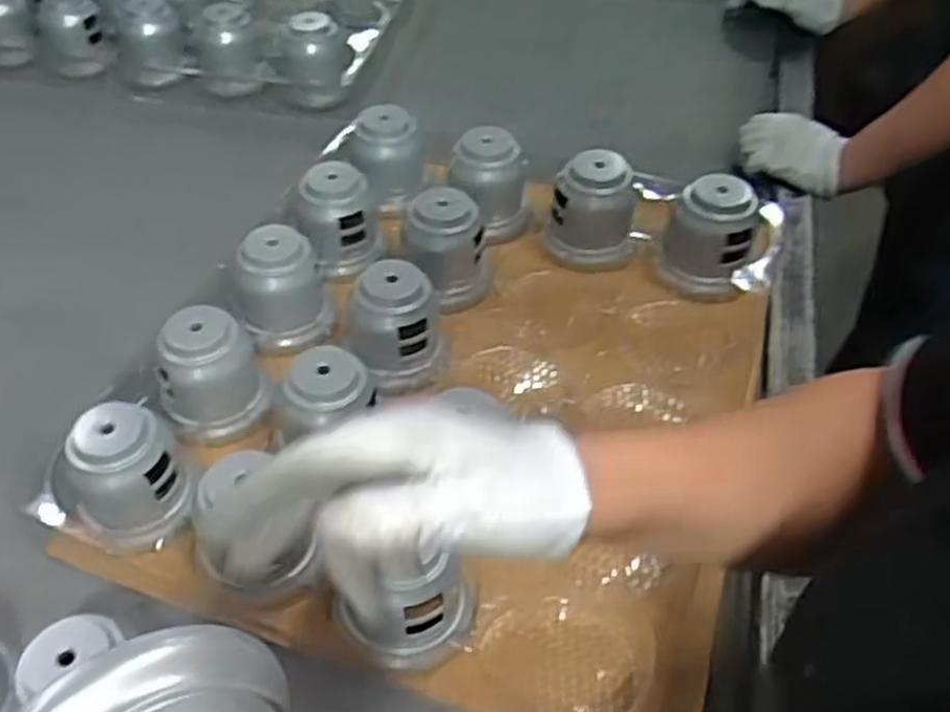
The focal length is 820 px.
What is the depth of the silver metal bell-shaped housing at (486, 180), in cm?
78.3
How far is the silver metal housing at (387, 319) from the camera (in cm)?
65.7
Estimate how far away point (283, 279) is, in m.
0.66
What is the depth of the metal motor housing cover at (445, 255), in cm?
72.3
